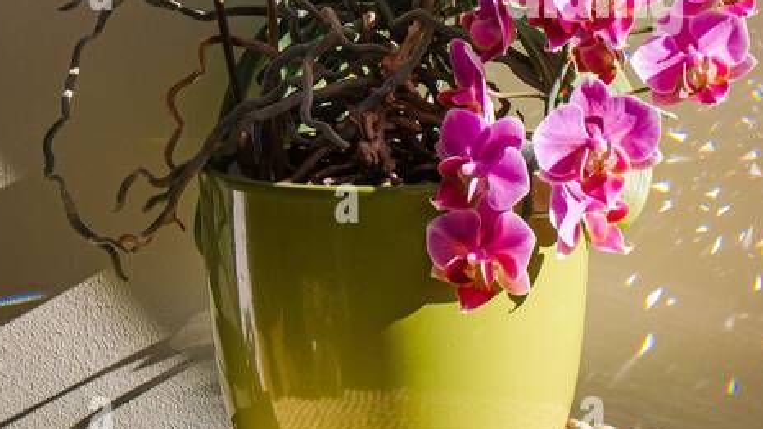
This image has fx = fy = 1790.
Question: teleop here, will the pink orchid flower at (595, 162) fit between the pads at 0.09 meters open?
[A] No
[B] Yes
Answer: B

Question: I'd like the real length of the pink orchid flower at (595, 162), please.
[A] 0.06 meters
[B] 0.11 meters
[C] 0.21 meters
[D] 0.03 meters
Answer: A

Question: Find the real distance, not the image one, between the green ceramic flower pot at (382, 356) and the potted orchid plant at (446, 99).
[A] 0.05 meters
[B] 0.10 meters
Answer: B

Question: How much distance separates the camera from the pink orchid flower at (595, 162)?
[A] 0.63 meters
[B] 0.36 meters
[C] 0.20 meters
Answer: A

